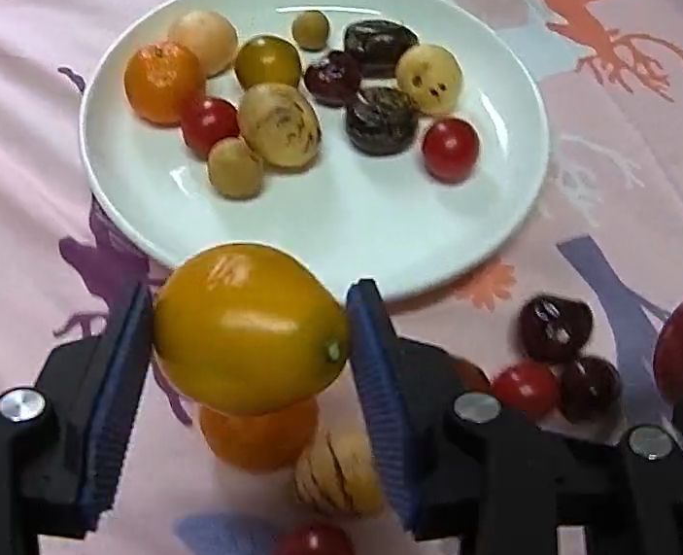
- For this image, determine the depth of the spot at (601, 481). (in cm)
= 8.0
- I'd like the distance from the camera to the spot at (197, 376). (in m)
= 0.120
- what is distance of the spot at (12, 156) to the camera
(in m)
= 0.307
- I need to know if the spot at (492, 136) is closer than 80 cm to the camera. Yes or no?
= Yes
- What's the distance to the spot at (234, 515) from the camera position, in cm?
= 22.7
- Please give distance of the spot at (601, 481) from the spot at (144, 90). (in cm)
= 29.1
